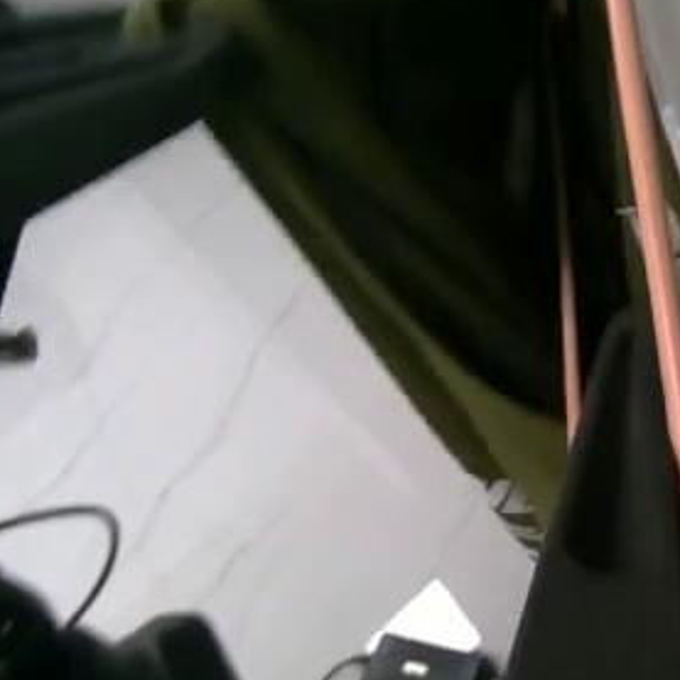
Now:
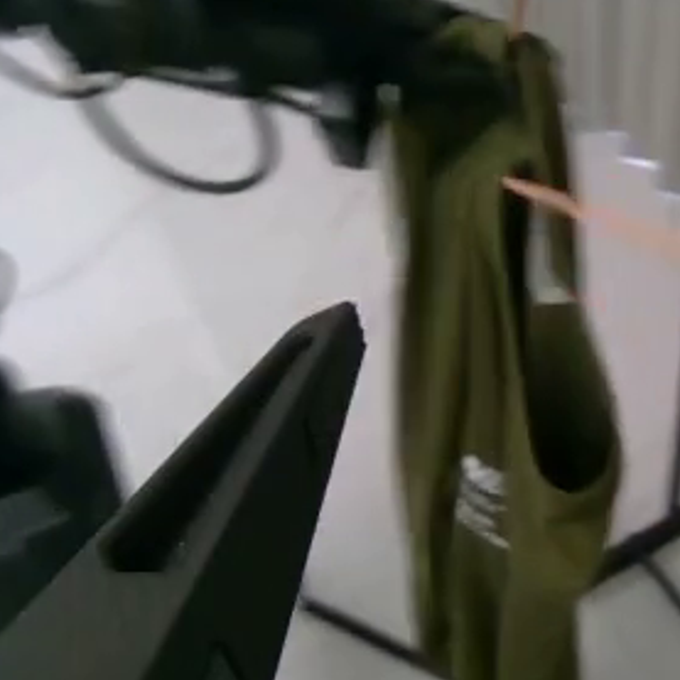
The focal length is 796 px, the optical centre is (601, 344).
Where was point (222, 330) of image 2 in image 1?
[358, 448]
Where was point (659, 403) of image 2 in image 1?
out of view
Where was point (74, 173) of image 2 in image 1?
[191, 344]
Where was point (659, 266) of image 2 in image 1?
out of view
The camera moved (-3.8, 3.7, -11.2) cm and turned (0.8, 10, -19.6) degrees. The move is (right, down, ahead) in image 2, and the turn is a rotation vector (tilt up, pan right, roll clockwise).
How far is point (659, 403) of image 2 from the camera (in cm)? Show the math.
Same point in image 1: out of view, so can't triangulate
Depth by eye: about 157.2 cm
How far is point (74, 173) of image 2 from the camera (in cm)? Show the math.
Same point in image 1: (191, 344)
Lens distortion: too large to triangulate
Depth by eye: about 204.9 cm
